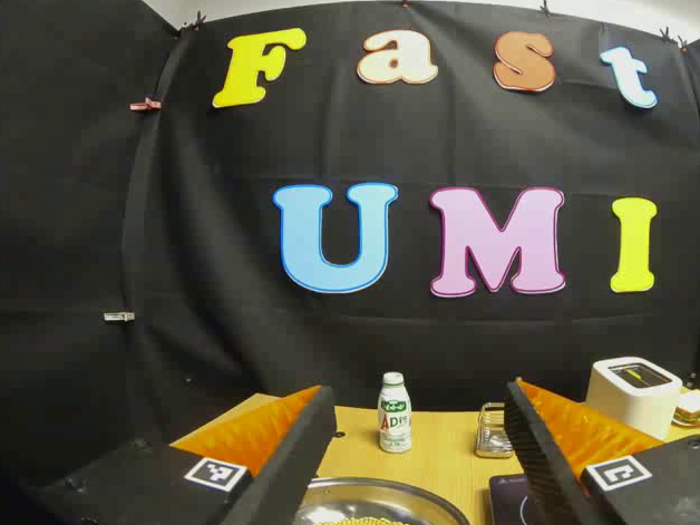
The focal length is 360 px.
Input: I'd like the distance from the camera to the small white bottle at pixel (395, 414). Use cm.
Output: Measured from the camera, the small white bottle at pixel (395, 414) is 60.4cm away.
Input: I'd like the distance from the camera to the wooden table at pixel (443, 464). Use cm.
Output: Measured from the camera, the wooden table at pixel (443, 464) is 55.3cm away.
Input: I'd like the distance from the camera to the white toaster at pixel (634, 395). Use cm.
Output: Measured from the camera, the white toaster at pixel (634, 395) is 40.5cm away.
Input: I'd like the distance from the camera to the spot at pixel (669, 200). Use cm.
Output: Measured from the camera, the spot at pixel (669, 200) is 71.3cm away.
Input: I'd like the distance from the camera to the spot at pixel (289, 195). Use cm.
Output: Measured from the camera, the spot at pixel (289, 195) is 92.8cm away.
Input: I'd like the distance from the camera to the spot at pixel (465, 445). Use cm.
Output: Measured from the camera, the spot at pixel (465, 445) is 60.7cm away.
